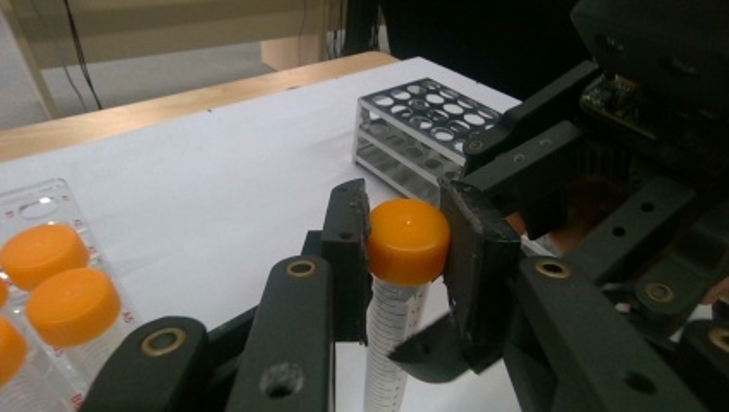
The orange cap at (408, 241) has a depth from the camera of 100 millimeters.
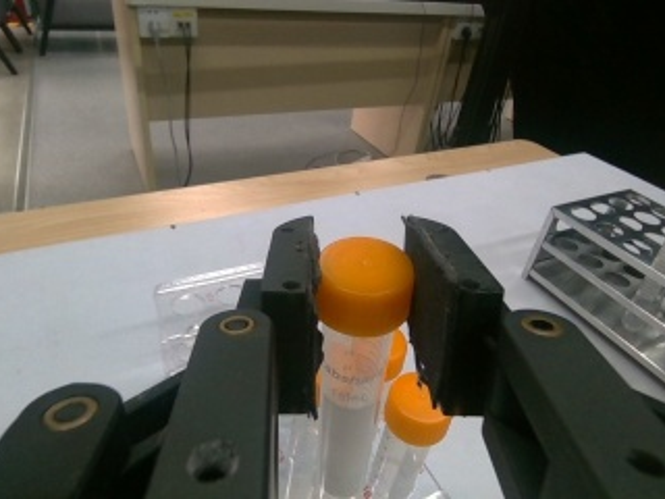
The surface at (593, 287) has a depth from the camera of 369 millimeters.
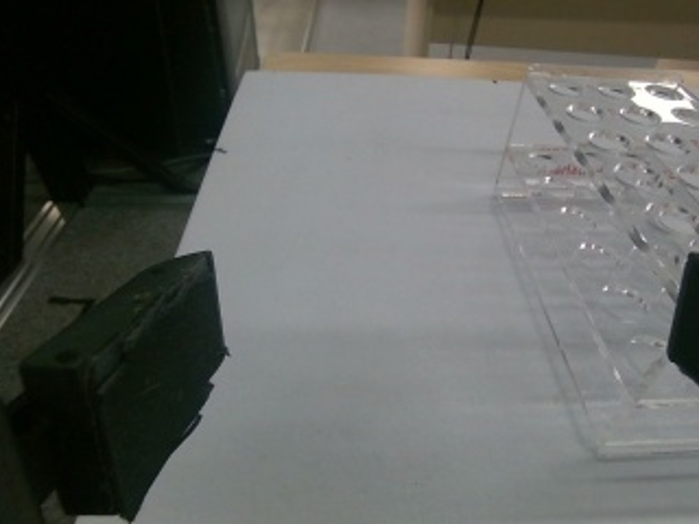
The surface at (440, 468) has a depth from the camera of 150 millimeters.
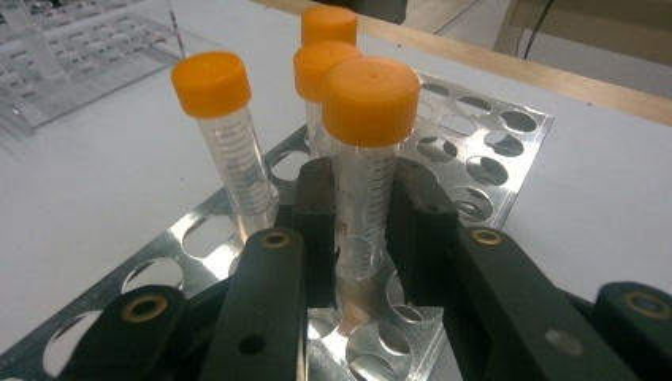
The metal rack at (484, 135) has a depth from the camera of 168 millimeters.
